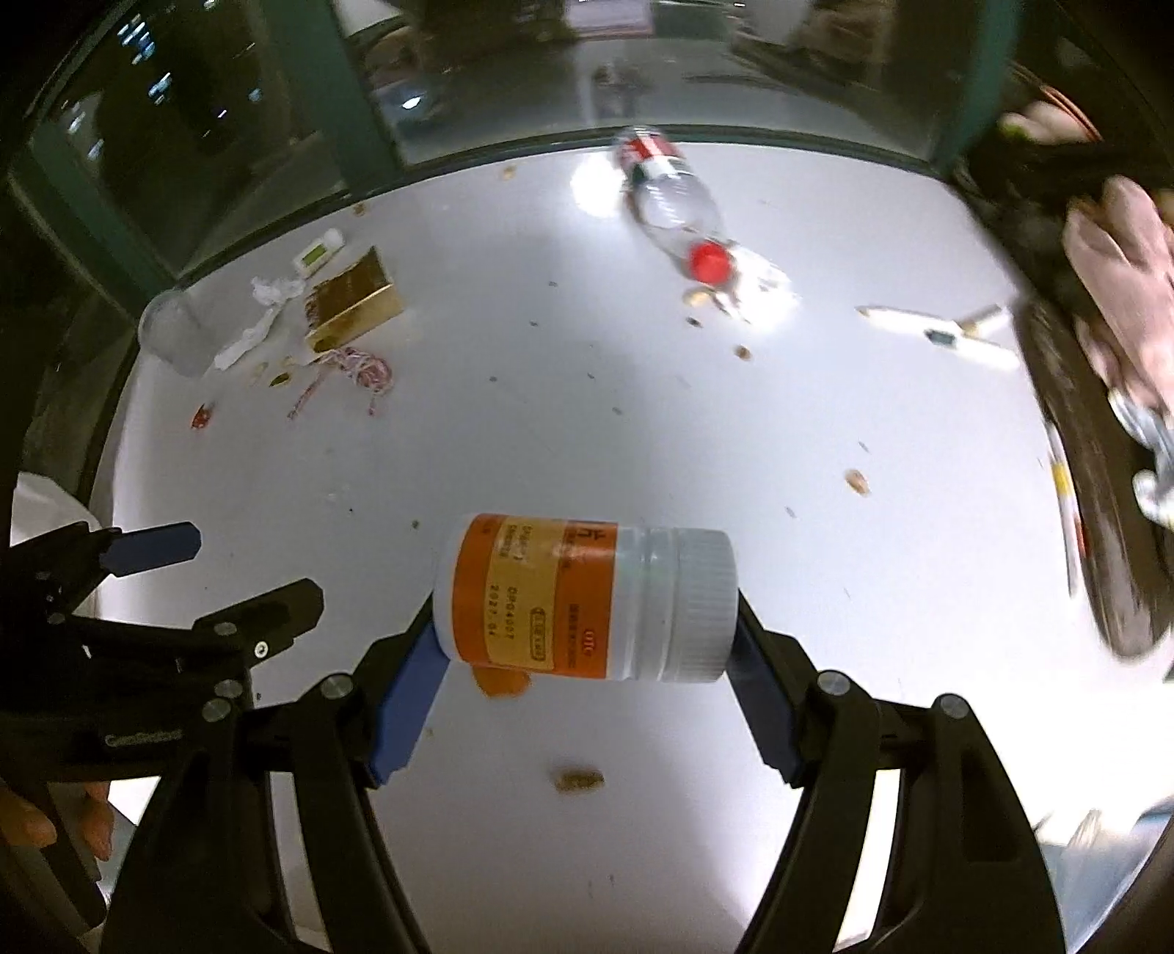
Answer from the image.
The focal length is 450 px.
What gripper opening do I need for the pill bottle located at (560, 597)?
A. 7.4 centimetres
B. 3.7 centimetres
B.
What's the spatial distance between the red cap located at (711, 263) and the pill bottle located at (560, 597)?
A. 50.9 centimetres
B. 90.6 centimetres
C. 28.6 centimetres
C.
